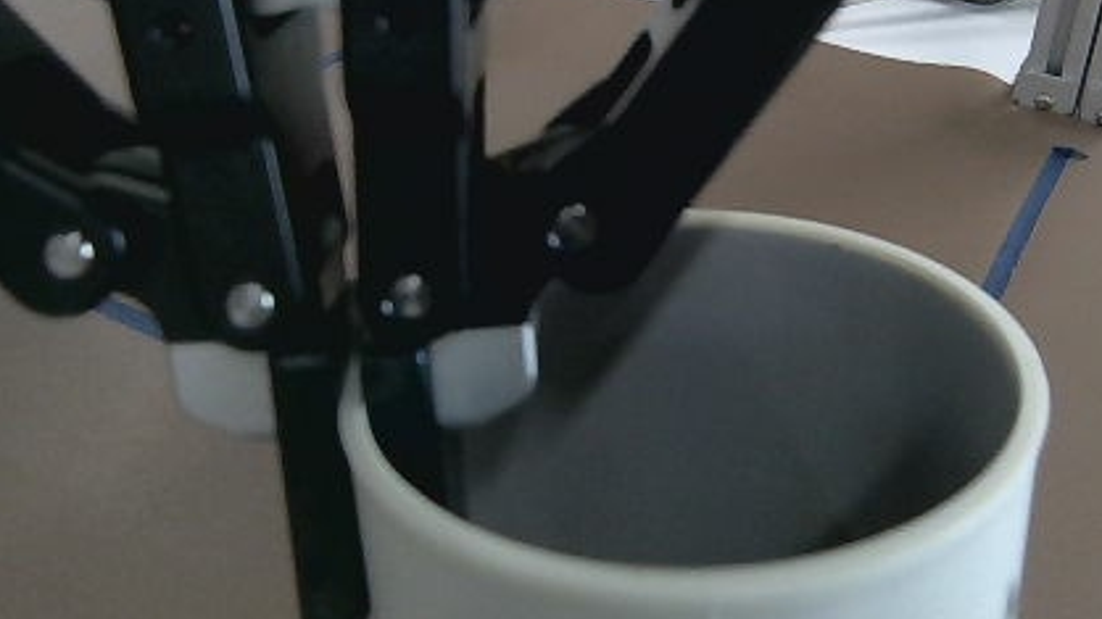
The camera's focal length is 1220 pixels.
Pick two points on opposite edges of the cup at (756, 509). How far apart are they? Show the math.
Real size ≈ 6.2 cm
Endpoints: (359, 509), (1029, 509)
Apparent size = 1029 − 359 = 670 px
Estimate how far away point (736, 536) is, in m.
0.16
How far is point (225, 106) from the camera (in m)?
0.11
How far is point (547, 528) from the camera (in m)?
0.15
